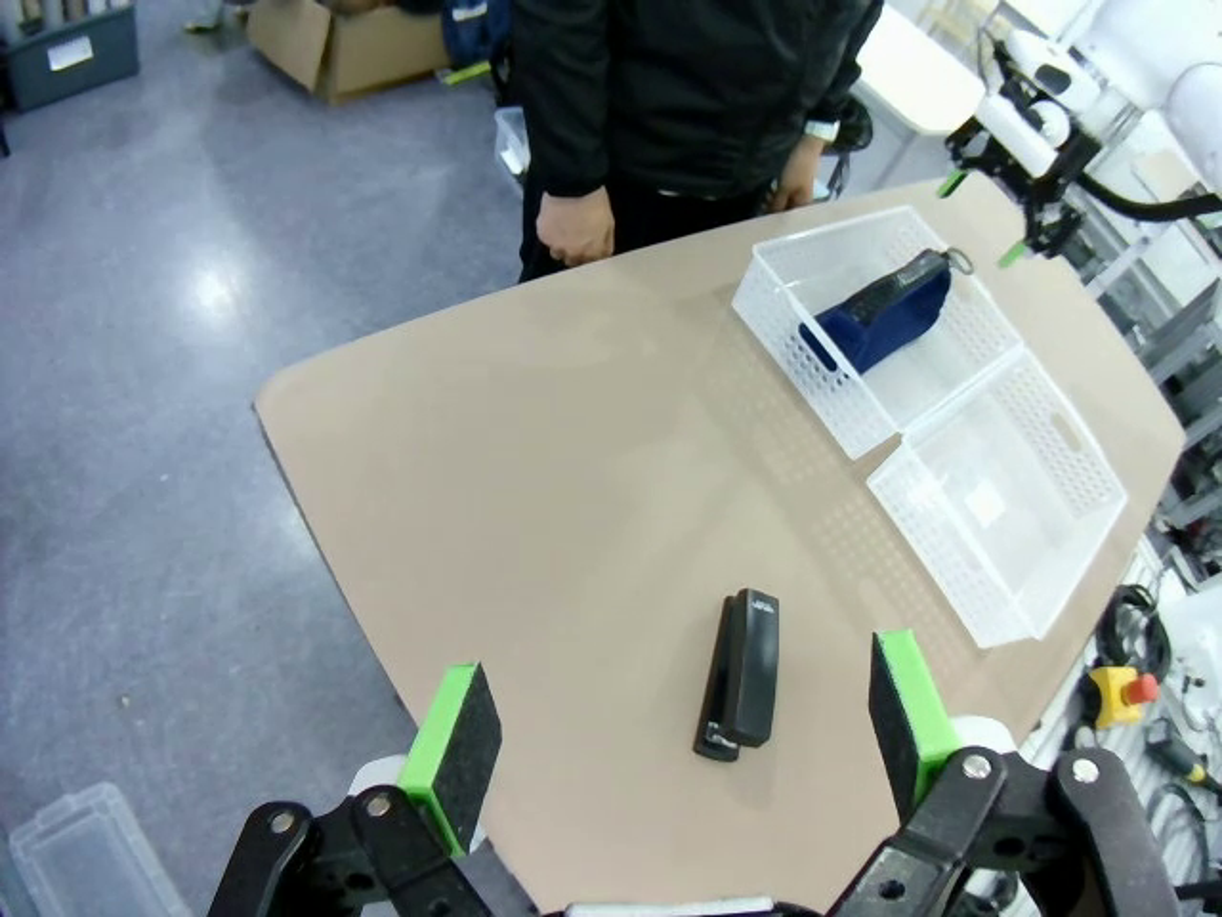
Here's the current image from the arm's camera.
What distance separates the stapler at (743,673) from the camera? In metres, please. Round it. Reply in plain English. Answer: The stapler at (743,673) appears at a camera distance of 0.43 metres.
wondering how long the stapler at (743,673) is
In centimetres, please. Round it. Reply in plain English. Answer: The span of the stapler at (743,673) along its longest direction is 12 centimetres.
